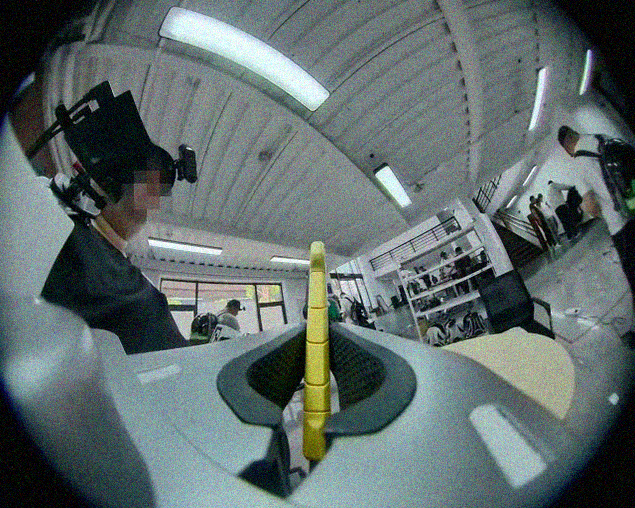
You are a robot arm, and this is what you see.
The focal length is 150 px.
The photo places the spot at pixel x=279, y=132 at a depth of 1.2 m.
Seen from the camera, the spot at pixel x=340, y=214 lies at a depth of 2.8 m.
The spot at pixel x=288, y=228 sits 2.8 m from the camera.
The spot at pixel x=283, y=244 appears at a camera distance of 3.0 m.
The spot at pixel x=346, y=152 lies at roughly 1.6 m from the camera.
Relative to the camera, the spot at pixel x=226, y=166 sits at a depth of 1.4 m.
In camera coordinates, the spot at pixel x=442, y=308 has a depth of 2.4 m.
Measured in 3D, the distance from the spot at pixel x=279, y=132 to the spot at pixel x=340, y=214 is 1.8 m.
